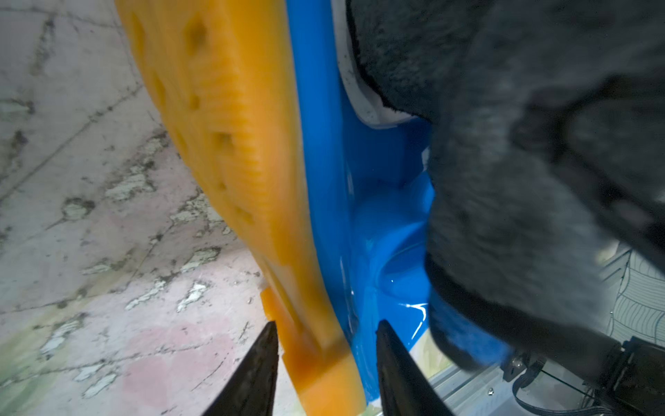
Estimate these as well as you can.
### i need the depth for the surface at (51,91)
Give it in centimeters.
8.5 cm

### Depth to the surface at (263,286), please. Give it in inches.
5.5 in

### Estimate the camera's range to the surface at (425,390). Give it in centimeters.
6.3 cm

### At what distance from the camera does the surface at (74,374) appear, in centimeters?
10.9 cm

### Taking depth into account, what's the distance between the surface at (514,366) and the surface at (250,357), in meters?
0.386 m

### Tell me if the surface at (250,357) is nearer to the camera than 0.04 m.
no

